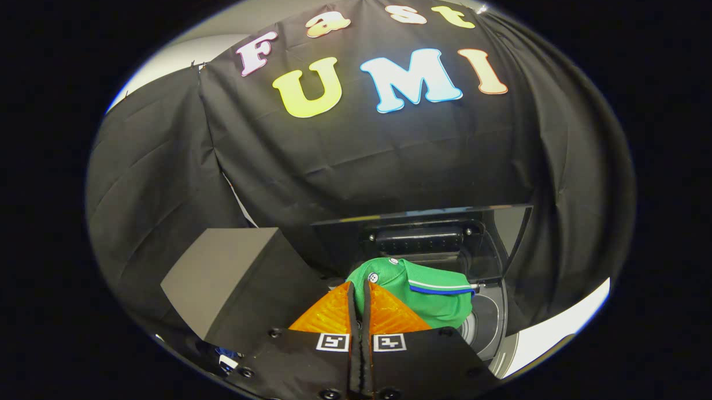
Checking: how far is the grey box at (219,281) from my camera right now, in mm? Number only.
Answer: 237
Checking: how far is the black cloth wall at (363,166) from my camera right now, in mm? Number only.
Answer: 806
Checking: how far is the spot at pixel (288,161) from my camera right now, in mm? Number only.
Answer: 863
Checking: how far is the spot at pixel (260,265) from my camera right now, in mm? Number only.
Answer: 278
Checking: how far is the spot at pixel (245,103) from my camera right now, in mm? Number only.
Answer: 715
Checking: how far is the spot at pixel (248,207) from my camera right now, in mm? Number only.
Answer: 965
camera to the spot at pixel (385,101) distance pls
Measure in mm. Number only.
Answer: 645
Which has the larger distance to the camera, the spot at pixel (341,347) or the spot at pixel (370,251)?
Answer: spot at pixel (370,251)
